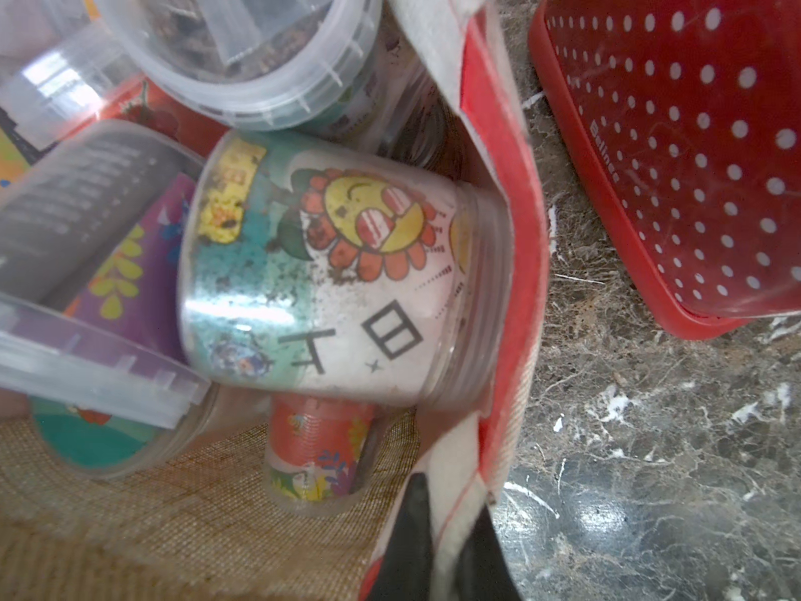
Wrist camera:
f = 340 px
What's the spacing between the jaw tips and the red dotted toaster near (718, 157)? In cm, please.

16.7cm

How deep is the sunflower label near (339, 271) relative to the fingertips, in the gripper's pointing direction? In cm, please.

1.9cm

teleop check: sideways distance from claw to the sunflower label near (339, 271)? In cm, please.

Left: 2.8cm

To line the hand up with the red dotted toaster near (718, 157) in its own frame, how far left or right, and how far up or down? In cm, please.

Right: 11.7cm and up: 7.4cm

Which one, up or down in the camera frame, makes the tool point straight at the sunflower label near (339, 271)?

Up

